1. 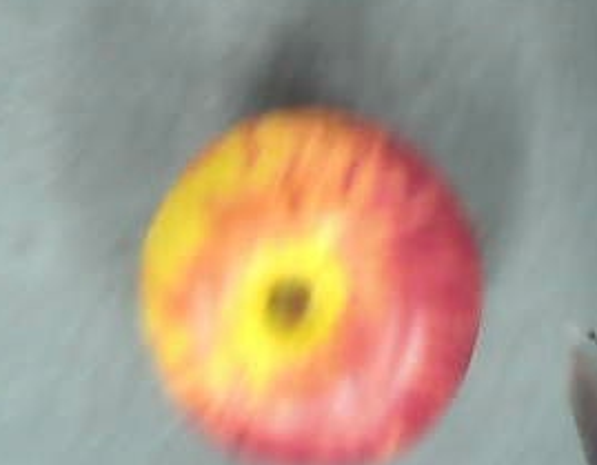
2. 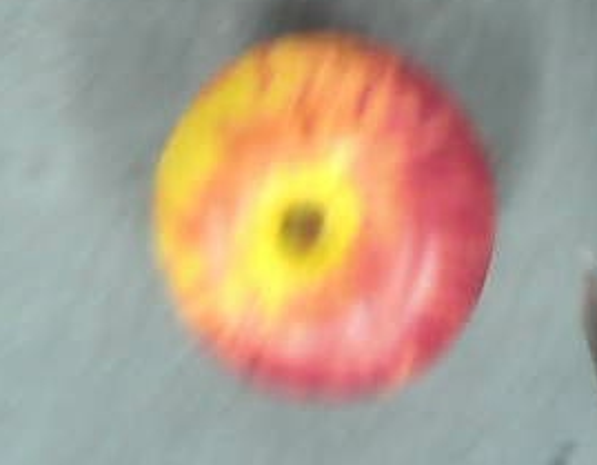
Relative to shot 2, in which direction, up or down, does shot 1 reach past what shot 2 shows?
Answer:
up
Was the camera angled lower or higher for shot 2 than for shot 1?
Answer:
lower
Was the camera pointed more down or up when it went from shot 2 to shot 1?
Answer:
up
